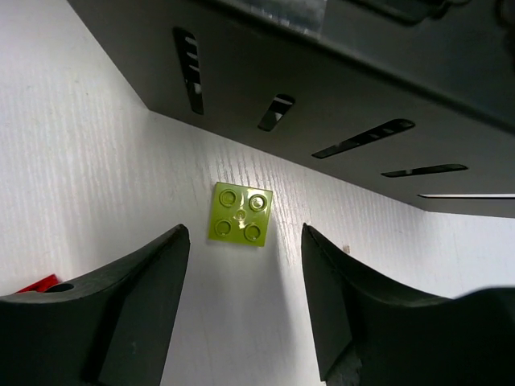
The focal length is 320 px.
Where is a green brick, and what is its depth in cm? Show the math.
Location: (240, 212)
Opposite edges: (235, 242), (245, 186)
Span in the image = sqrt((245 - 235)^2 + (242 - 186)^2) = 57 px
Real span ≈ 3.2 cm
Depth = focal length * real span / span in the image = 320 * 3.2 / 57 = 18.0 cm
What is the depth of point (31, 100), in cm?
17.5
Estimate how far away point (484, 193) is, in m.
0.122
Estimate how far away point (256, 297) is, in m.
0.192
